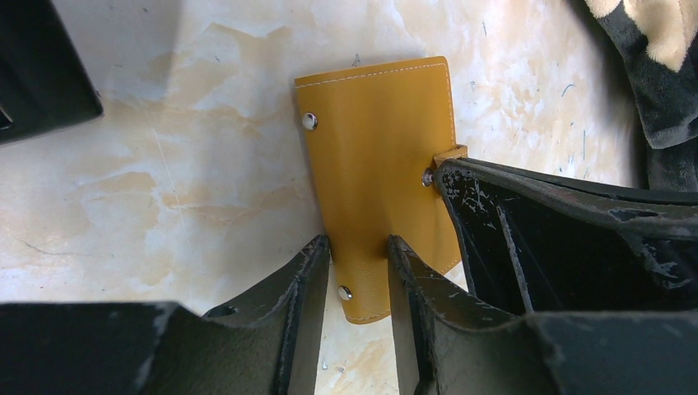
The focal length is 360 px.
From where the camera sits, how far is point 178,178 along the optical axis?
4.61 inches

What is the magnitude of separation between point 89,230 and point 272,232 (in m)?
0.058

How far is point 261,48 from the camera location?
12.6 cm

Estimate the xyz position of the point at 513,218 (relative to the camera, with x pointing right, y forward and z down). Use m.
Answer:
(0.054, 0.121, 0.007)

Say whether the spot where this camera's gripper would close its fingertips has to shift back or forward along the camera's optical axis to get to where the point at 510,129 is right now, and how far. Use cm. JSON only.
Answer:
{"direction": "forward", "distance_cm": 7.2}

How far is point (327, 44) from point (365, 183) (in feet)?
0.187

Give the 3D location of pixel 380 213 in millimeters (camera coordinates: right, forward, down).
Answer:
(11, 149, 7)

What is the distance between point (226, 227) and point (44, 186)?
53 millimetres

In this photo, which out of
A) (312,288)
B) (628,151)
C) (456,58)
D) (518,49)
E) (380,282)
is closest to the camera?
(312,288)

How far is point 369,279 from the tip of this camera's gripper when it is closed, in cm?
1.8

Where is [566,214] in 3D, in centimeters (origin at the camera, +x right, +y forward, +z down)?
(6.0, 10.0, 0.5)

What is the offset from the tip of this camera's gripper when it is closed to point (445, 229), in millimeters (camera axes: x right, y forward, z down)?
(45, 25, -4)

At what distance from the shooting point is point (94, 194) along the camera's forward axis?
0.105m

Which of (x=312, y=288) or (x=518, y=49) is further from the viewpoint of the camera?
(x=518, y=49)

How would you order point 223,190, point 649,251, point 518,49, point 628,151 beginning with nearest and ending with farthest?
point 649,251
point 223,190
point 518,49
point 628,151

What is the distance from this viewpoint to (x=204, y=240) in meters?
0.125

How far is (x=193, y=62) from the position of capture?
0.375ft

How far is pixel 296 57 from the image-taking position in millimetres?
134

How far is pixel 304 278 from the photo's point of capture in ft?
0.320

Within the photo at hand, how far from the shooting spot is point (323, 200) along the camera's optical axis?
14.2cm

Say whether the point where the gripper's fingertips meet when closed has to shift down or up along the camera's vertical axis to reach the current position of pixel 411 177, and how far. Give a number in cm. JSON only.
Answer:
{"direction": "up", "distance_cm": 2.8}

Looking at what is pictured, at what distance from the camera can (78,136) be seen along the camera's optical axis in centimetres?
10.0

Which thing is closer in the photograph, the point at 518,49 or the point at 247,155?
the point at 247,155

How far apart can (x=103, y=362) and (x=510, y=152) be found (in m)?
0.233

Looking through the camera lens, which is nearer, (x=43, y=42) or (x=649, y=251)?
(x=43, y=42)

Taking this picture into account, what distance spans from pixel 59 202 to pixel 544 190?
0.470 ft

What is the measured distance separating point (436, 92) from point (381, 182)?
0.160ft
